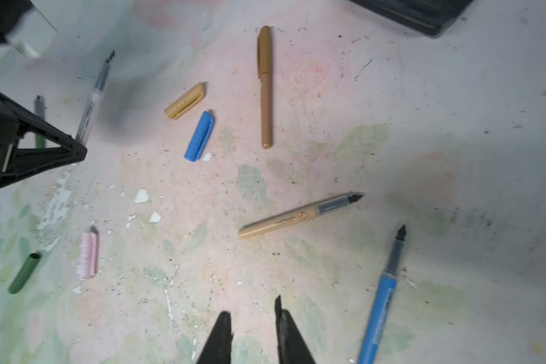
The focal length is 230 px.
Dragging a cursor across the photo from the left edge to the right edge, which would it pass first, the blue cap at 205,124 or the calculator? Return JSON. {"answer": "the blue cap"}
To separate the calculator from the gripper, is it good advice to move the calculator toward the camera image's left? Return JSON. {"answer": "no"}
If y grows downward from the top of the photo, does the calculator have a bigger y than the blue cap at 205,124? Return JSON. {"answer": "no"}
